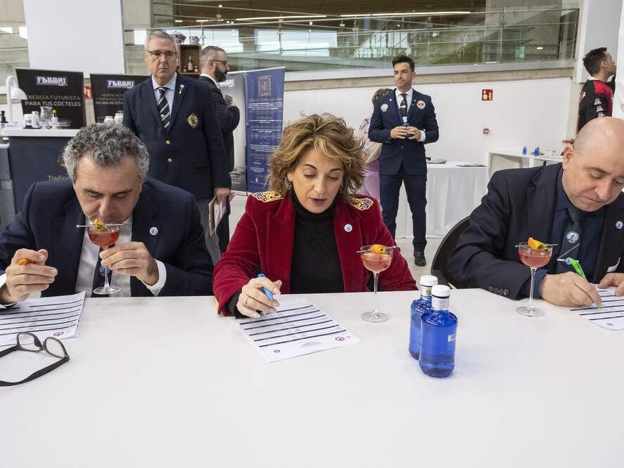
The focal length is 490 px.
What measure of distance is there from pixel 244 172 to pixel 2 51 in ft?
17.2

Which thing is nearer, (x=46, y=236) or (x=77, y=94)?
(x=46, y=236)

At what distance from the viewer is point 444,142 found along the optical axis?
25.9 ft

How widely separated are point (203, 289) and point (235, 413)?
887mm

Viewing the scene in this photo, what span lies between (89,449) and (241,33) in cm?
840

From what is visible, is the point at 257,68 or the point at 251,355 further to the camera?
the point at 257,68

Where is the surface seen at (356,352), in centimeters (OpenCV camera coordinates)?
(11, 29, 119)

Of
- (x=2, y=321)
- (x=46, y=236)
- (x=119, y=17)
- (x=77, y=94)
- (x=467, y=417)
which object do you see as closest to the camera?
(x=467, y=417)

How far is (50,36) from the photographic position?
786 centimetres

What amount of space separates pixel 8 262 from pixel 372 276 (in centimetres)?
129

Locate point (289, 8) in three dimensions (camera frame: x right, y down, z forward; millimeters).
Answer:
(-421, -4246, 9248)

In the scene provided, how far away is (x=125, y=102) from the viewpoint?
135 inches

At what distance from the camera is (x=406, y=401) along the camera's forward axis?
3.19 feet

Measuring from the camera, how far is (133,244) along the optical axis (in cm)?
150

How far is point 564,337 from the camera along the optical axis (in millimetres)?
1273

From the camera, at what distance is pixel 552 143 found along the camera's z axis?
8.01 metres

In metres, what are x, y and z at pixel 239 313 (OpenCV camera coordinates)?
(-0.21, 0.23, 1.40)

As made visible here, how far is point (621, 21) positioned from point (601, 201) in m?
2.15

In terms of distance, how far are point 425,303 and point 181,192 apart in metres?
1.11

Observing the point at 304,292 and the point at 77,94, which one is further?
the point at 77,94

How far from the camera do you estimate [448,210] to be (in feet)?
18.6

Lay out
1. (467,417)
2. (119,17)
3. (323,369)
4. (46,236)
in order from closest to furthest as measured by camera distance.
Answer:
(467,417), (323,369), (46,236), (119,17)

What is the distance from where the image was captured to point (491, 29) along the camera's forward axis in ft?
25.8
